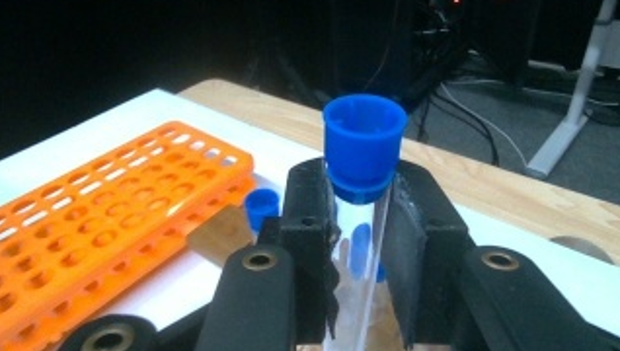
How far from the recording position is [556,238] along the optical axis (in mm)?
346

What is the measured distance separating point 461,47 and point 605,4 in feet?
2.396

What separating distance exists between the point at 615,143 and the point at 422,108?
2.304 ft

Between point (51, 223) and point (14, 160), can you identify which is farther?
point (14, 160)

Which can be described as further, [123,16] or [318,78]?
[318,78]

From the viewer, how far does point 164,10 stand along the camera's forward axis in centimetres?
133.9

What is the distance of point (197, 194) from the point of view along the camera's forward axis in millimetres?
328

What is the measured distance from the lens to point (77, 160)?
0.474m

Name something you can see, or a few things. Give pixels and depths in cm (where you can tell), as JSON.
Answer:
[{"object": "wooden rack", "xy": [227, 233], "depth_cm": 23.5}, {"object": "clear blue-capped test tube", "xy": [359, 233]}]

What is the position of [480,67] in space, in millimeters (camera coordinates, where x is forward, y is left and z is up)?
(2016, -819, 519)

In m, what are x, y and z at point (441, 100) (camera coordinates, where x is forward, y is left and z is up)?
(1.839, -0.575, 0.328)

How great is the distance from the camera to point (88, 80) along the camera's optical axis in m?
1.201

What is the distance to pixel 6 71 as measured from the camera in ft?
3.336

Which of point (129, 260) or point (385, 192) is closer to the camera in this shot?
point (385, 192)

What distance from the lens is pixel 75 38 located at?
44.59 inches

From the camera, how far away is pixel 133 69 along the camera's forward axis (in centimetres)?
130.9

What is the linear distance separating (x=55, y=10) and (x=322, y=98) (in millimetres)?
918

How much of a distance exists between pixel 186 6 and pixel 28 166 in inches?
42.62
